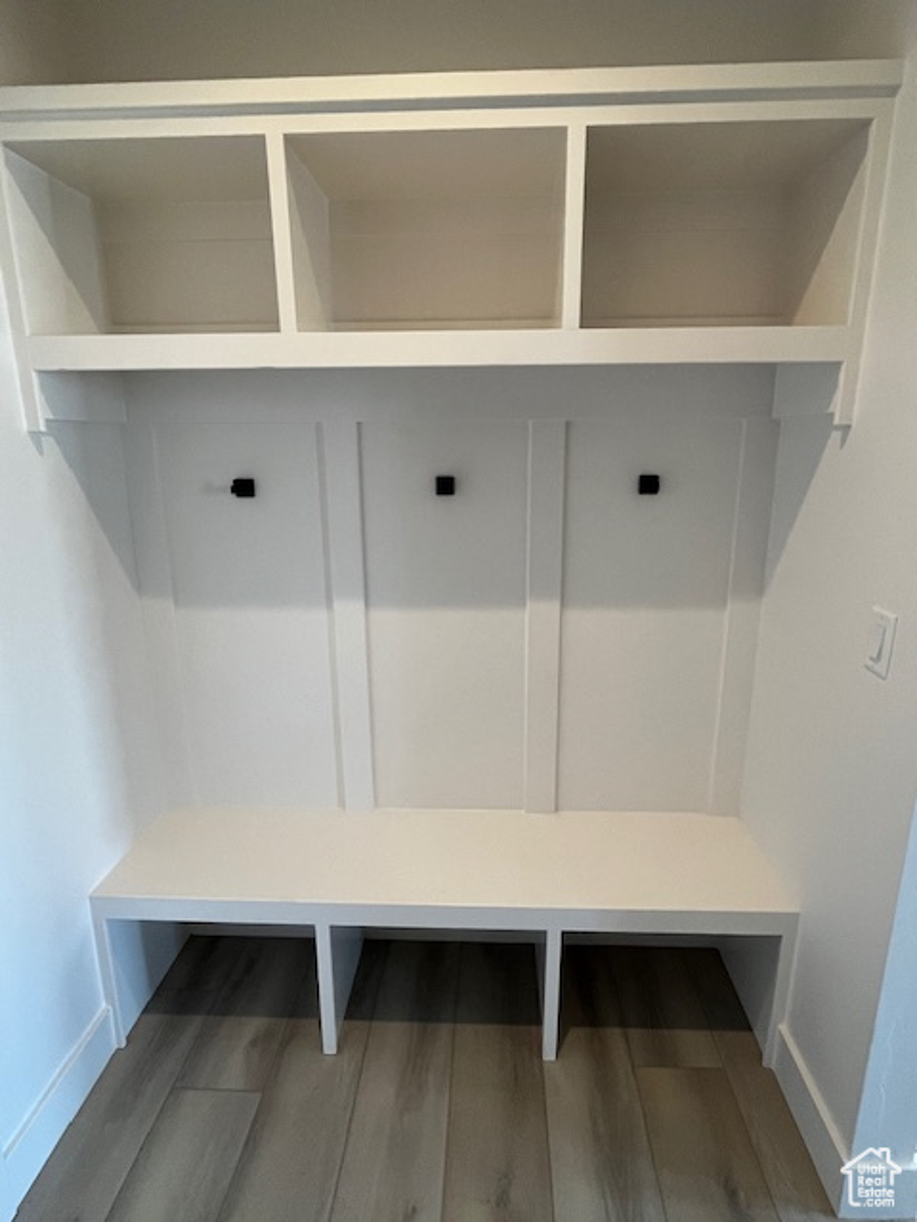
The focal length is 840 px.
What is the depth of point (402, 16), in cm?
159.8
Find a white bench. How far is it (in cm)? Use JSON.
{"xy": [447, 883], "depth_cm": 176.0}
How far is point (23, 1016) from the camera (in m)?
1.527
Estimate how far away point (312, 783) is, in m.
2.023
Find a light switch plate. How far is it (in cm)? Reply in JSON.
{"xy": [881, 642], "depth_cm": 136.1}
